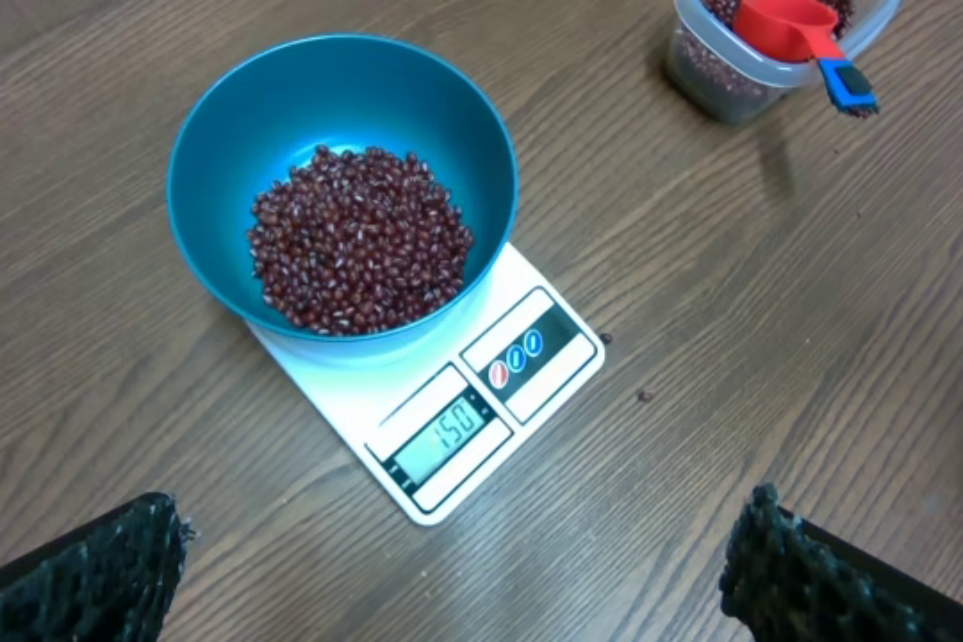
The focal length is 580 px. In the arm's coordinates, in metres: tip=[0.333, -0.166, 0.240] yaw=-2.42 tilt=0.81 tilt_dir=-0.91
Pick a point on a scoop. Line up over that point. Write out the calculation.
Scoop: at (787, 27)
Where the gripper would land: (432, 531)
Gap right in the picture ≈ 0.222 m
Gap up in the picture ≈ 0.312 m
Picture right, in the arm's axes = (cos(yaw), sin(yaw)) = (cos(-2.42), sin(-2.42)) = (-0.751, -0.661)
Picture up, in the arm's axes = (-sin(yaw), cos(yaw)) = (0.661, -0.751)
Move = gap right × picture right + gap up × picture up = 0.222 × (-0.751, -0.661) + 0.312 × (0.661, -0.751) = (0.040, -0.381) m
New position = tip + move = (0.333, -0.166) + (0.040, -0.381) = (0.373, -0.547) m
Distance to move = √(0.040² + (-0.381)²) = 0.383 m
Lined up already (within 0.02 m)? 0.383 ≥ 0.02, so no
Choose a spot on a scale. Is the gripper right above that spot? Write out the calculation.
Scale: at (434, 400)
Where the gripper would land: (432, 531)
Gap right in the picture ≈ -0.002 m
Gap up in the picture ≈ 0.071 m
Picture right, in the arm's axes = (cos(yaw), sin(yaw)) = (cos(-2.42), sin(-2.42)) = (-0.751, -0.661)
Picture up, in the arm's axes = (-sin(yaw), cos(yaw)) = (0.661, -0.751)
Move = gap right × picture right + gap up × picture up = -0.002 × (-0.751, -0.661) + 0.071 × (0.661, -0.751) = (0.048, -0.052) m
New position = tip + move = (0.333, -0.166) + (0.048, -0.052) = (0.381, -0.218) m
Distance to move = √(0.048² + (-0.052)²) = 0.071 m
Lined up (within 0.02 m)? 0.071 ≥ 0.02, so no
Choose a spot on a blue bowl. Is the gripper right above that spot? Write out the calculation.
Blue bowl: at (346, 90)
Where the gripper would land: (432, 531)
Gap right in the picture ≈ -0.057 m
Gap up in the picture ≈ 0.234 m
Picture right, in the arm's axes = (cos(yaw), sin(yaw)) = (cos(-2.42), sin(-2.42)) = (-0.751, -0.661)
Picture up, in the arm's axes = (-sin(yaw), cos(yaw)) = (0.661, -0.751)
Move = gap right × picture right + gap up × picture up = -0.057 × (-0.751, -0.661) + 0.234 × (0.661, -0.751) = (0.197, -0.138) m
New position = tip + move = (0.333, -0.166) + (0.197, -0.138) = (0.530, -0.304) m
Distance to move = √(0.197² + (-0.138)²) = 0.241 m
Lined up (within 0.02 m)? 0.241 ≥ 0.02, so no
